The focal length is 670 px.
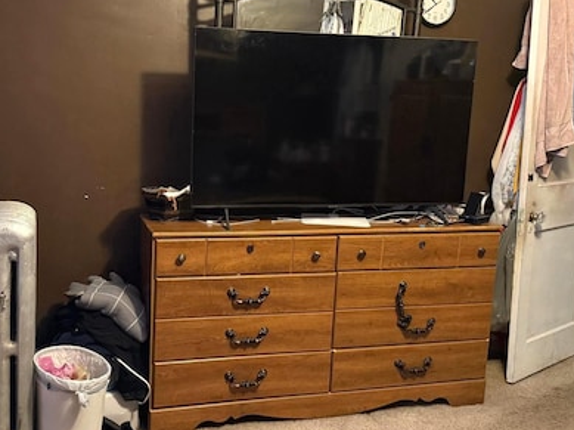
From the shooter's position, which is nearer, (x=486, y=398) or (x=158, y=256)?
(x=158, y=256)

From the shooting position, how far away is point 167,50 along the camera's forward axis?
2890 millimetres

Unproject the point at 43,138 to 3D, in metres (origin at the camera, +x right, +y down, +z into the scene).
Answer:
(-1.04, -0.33, 2.77)

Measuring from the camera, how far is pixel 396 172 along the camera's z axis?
9.74 ft

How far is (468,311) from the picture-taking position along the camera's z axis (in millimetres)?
3033

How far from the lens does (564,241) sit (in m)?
3.57

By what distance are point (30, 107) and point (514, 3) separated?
94.8 inches

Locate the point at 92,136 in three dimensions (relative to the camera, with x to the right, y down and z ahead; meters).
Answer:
(-0.85, -0.34, 2.84)

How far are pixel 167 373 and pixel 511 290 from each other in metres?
1.80

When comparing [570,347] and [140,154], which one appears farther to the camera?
[570,347]

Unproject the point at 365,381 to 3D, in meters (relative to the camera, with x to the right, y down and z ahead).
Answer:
(0.32, 0.70, 2.91)

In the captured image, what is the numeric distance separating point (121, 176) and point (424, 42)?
1434 millimetres

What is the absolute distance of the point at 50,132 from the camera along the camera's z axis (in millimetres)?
2775

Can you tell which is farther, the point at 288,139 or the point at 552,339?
the point at 552,339

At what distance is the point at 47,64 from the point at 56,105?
177mm

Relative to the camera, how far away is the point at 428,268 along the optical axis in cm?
292

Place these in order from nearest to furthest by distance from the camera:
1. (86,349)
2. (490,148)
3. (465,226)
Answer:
(86,349), (465,226), (490,148)

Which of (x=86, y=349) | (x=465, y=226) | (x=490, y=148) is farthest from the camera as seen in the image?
(x=490, y=148)

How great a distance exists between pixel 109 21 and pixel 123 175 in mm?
668

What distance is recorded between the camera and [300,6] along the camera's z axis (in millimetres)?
3000

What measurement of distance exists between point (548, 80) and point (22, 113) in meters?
2.37

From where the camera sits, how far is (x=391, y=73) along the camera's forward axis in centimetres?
287

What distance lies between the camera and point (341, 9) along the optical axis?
3.06 m
